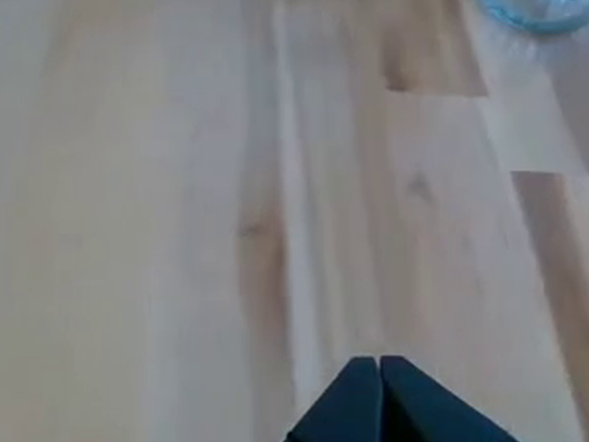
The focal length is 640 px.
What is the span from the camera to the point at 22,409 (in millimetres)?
172

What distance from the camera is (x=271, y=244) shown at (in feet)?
0.700

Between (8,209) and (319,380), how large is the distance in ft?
0.373

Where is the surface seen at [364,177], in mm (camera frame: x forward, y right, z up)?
(235, 26, 15)

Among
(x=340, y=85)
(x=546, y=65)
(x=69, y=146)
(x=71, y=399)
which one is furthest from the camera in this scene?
(x=546, y=65)

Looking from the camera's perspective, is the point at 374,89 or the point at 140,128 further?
the point at 374,89

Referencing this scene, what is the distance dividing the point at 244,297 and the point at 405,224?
0.064 m

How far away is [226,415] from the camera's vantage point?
0.178 metres

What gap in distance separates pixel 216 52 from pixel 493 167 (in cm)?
12.0

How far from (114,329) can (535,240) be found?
5.81 inches

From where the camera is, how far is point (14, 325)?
18.7 centimetres

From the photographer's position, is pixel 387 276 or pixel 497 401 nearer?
pixel 497 401

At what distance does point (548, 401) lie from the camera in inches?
7.51

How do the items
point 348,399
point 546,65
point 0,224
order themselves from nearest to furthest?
point 348,399 < point 0,224 < point 546,65

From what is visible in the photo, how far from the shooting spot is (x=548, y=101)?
0.892 feet

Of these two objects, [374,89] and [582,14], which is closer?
[374,89]

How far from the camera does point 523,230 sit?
0.229 m

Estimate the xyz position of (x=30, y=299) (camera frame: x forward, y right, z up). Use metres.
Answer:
(0.192, -0.079, -0.024)

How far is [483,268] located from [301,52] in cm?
11.9

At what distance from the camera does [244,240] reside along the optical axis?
21.3 centimetres

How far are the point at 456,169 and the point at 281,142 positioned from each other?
6.7 centimetres

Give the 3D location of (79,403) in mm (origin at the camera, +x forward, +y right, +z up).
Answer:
(175, -59, -51)

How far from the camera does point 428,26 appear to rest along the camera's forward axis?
291mm
